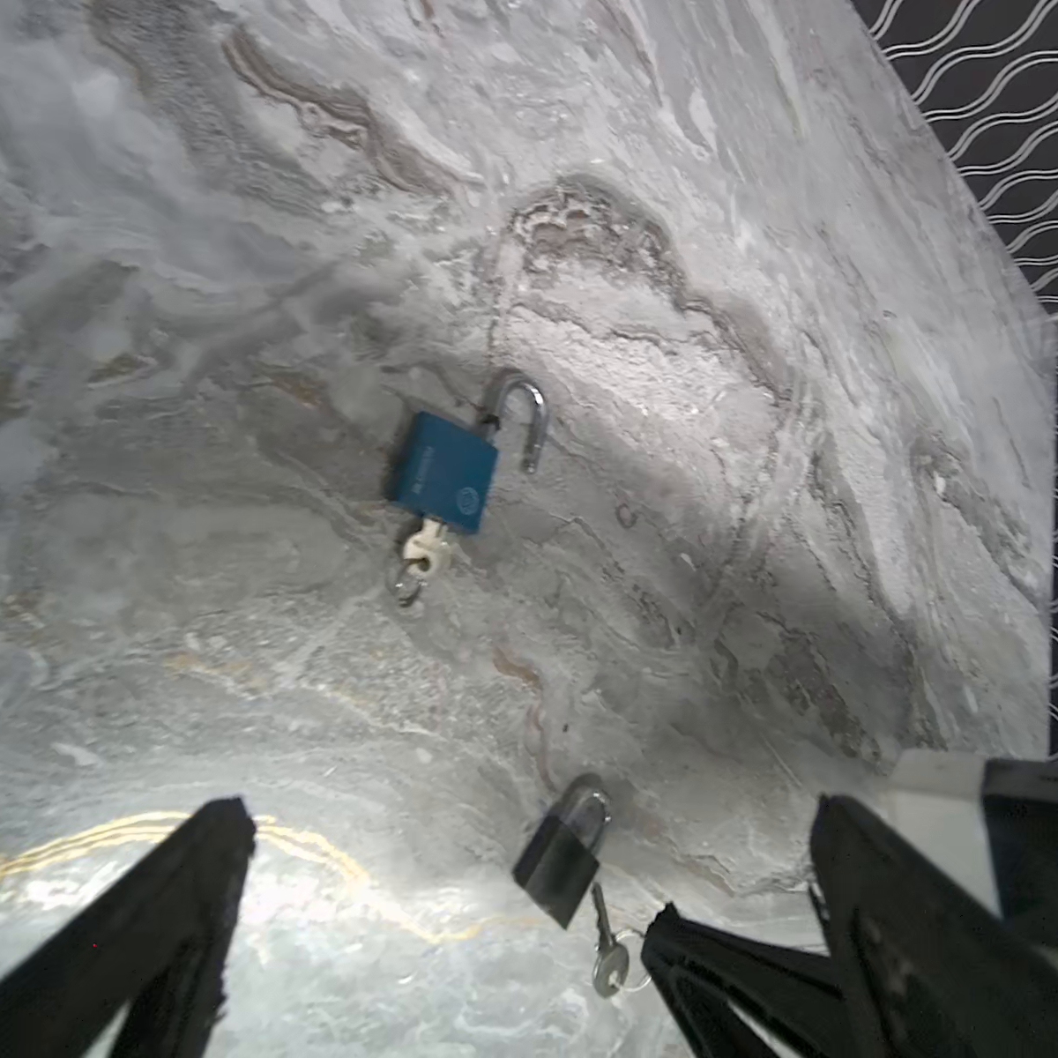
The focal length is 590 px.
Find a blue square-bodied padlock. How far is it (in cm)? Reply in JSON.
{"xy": [439, 487], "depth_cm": 22.3}
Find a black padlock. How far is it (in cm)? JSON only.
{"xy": [557, 865], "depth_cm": 24.6}
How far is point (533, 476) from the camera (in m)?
0.27
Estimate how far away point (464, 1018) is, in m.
0.23
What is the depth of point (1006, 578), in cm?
58.3
